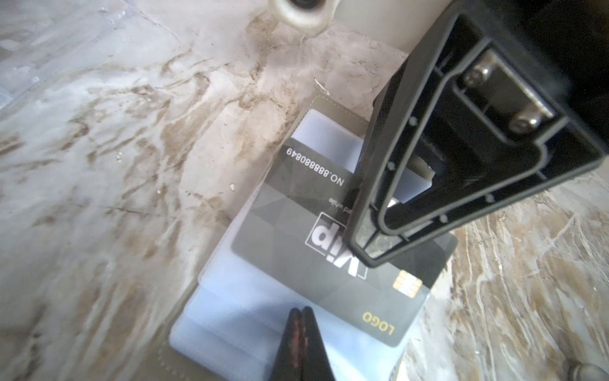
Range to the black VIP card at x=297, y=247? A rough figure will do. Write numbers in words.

four inches

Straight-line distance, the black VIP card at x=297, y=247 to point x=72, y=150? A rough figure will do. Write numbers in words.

five inches

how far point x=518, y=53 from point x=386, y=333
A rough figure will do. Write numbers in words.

four inches

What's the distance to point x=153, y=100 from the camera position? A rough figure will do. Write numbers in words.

five inches

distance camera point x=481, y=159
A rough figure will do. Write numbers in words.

three inches

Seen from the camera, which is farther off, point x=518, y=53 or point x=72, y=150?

point x=72, y=150

